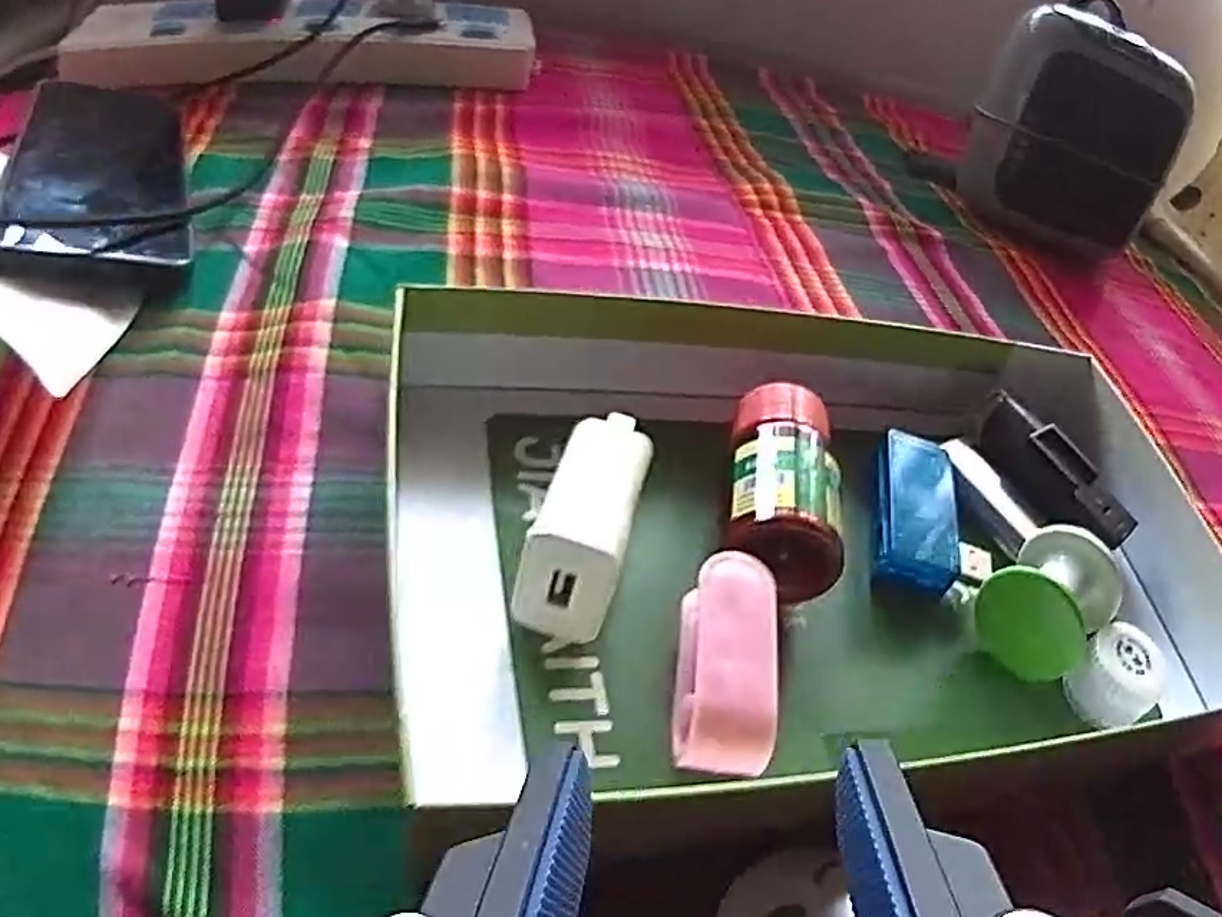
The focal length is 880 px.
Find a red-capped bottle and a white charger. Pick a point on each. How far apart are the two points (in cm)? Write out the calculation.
Red-capped bottle: at (782, 488), depth ~ 21.5 cm
White charger: at (584, 520), depth ~ 18.1 cm
Gap across the image ~ 4.4 cm
Depth gap = 21.5 - 18.1 = 3.4 cm
Straight-line distance = sqrt(gap across the image**2 + depth gap**2) = sqrt(4.4**2 + 3.4**2) = 5.6 cm
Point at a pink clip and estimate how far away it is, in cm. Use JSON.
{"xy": [732, 660], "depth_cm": 18.1}
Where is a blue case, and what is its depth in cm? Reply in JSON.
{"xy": [918, 508], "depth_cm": 24.3}
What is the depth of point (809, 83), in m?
0.530
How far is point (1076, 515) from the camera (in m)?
0.263
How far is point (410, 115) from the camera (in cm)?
35.8
